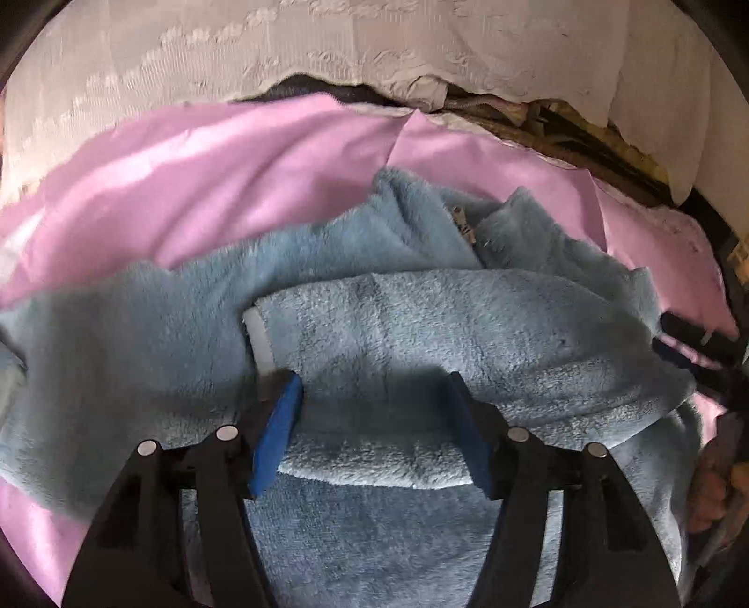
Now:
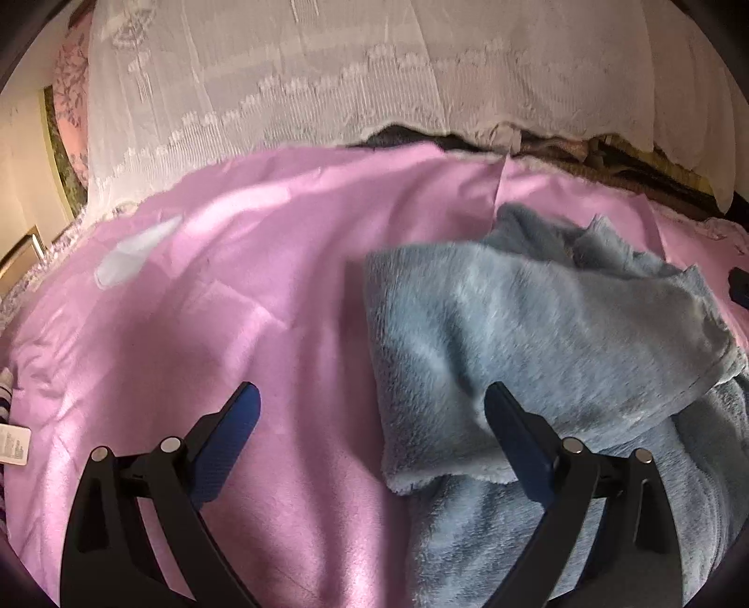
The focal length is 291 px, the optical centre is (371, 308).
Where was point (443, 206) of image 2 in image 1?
[313, 171]
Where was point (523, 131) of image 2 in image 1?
[450, 86]
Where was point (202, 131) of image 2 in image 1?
[103, 92]
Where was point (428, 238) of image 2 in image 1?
[277, 216]
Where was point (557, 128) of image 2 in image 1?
[492, 86]
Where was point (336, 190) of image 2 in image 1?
[201, 154]
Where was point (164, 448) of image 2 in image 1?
on the gripper
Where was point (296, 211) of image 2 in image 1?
[150, 186]
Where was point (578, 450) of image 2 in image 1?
on the gripper
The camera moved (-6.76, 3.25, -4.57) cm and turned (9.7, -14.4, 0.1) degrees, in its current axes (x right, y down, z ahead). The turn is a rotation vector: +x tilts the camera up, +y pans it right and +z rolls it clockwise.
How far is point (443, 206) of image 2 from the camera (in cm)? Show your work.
In image 1: (313, 171)
Lens distortion: too large to triangulate
Estimated depth ~ 29.7 cm
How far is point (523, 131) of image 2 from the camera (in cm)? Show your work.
In image 1: (450, 86)
Lens distortion: too large to triangulate
Estimated depth ~ 42.6 cm
